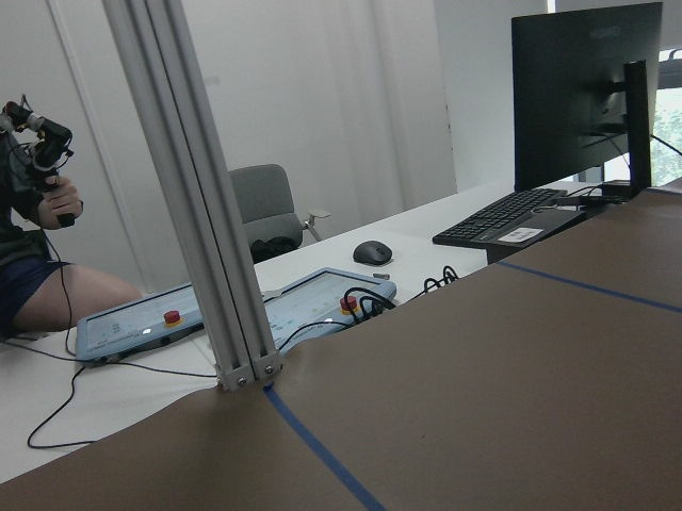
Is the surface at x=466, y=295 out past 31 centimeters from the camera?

Yes.

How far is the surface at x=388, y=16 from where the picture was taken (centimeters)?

228.9 centimeters.

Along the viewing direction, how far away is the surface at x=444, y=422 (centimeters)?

42.6 centimeters.

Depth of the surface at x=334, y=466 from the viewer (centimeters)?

40.0 centimeters.

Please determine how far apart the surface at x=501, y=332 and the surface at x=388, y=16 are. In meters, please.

2.117 meters.

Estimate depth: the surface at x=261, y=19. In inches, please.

94.5 inches.

